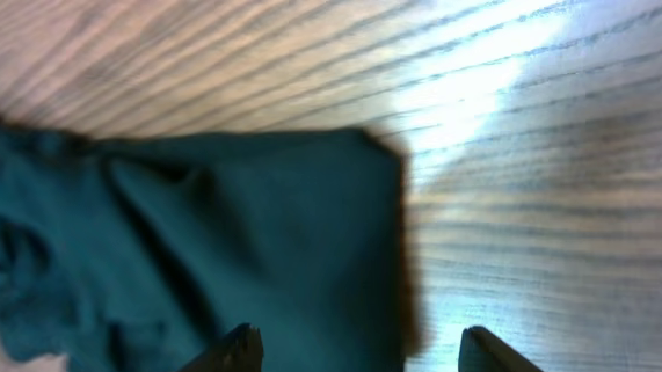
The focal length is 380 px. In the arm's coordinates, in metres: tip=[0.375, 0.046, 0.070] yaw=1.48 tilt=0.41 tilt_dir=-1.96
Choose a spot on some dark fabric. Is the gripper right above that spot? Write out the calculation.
Dark fabric: at (173, 238)
Spot straight below the gripper: (429, 237)
Gap right in the picture: about -0.104 m
Gap up in the picture: about -0.001 m
Picture right, in the arm's axes = (cos(yaw), sin(yaw)) = (cos(1.48), sin(1.48)) = (0.091, 0.996)
Picture up, in the arm's axes = (-sin(yaw), cos(yaw)) = (-0.996, 0.091)
Move = gap right * picture right + gap up * picture up = -0.104 * (0.091, 0.996) + (-0.001) * (-0.996, 0.091) = (-0.008, -0.104) m
Goal = tip + move = (0.375, 0.046) + (-0.008, -0.104) = (0.367, -0.058) m
Distance to move = sqrt((-0.008)^2 + (-0.104)^2) = 0.104 m
Lined up (within 0.02 m)? 0.104 >= 0.02, so no
